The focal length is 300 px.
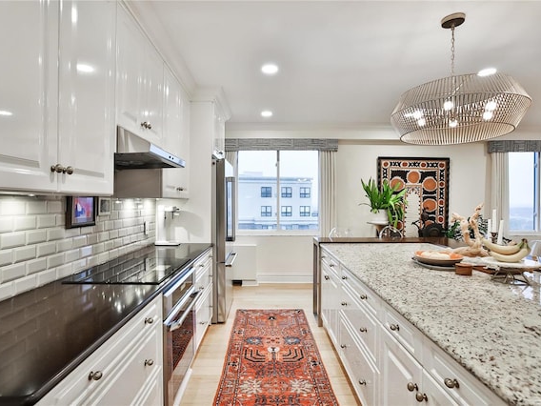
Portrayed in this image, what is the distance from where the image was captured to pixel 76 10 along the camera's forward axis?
4.09ft

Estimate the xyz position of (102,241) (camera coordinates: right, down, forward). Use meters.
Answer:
(-1.18, 0.27, 2.04)

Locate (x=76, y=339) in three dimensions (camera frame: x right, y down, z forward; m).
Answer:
(-0.60, 0.43, 0.90)

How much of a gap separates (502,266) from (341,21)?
182cm

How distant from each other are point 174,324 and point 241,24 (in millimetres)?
2027

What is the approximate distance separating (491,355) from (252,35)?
231 centimetres

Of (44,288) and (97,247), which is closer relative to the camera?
(44,288)

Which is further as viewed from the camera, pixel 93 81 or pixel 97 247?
pixel 97 247

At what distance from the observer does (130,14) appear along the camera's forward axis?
5.99ft

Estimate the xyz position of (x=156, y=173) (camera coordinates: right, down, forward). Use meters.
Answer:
(-0.87, -0.22, 2.25)

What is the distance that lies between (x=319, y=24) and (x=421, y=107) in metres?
0.93

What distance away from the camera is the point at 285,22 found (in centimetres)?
206

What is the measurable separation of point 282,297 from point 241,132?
263cm

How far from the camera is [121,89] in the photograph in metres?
1.70

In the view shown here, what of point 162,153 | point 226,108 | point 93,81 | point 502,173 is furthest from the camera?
point 502,173

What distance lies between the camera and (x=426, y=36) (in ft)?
7.42

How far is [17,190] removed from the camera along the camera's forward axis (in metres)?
0.96

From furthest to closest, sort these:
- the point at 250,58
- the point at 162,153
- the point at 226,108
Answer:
1. the point at 226,108
2. the point at 250,58
3. the point at 162,153

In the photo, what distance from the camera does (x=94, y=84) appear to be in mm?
1386

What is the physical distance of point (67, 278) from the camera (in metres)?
1.60

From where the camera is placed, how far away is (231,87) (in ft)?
10.7

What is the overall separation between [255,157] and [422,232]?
10.0ft

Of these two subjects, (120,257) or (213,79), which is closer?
(120,257)
